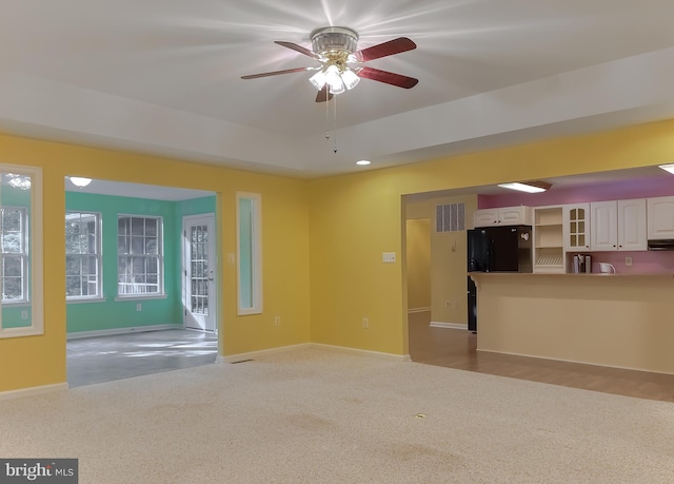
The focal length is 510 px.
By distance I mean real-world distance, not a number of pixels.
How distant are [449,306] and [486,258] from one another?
1574mm

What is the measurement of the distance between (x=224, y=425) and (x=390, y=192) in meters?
3.51

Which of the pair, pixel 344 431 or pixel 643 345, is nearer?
pixel 344 431

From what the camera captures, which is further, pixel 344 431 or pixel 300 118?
pixel 300 118

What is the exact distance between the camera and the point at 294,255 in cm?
697

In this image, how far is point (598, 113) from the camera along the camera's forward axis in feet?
13.2

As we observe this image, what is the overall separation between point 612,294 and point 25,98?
6.05 metres

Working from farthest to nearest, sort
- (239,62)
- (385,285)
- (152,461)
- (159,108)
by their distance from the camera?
(385,285)
(159,108)
(239,62)
(152,461)

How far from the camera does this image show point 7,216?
4695 millimetres

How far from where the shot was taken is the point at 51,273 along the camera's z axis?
4.76 meters

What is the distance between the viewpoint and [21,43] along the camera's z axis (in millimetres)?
3432

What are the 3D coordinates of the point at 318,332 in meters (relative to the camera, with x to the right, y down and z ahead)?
(-0.25, 1.25, 6.99)

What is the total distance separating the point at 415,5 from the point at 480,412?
2.97 m

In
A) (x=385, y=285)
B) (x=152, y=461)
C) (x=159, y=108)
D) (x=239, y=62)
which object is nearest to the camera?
(x=152, y=461)

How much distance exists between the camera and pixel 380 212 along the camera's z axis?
20.7 ft

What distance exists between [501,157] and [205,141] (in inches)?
122

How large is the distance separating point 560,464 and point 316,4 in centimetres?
305

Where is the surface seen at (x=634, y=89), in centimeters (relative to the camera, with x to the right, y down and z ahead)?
(226, -116, 384)

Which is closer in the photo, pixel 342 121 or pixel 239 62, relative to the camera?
pixel 239 62

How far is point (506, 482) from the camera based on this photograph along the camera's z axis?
8.99 ft

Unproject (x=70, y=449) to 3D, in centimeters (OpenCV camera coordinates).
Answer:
(-171, 133, 324)

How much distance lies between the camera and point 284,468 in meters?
2.93

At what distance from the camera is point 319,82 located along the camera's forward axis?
3301 millimetres
